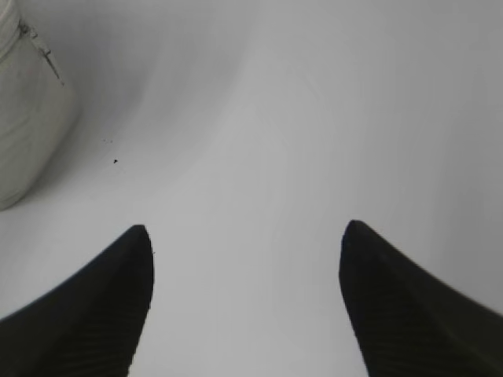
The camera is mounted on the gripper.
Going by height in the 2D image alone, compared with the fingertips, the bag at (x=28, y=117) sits higher.
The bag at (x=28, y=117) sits 8.7 inches from the gripper's fingertips.
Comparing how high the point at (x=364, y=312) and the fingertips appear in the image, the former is lower.
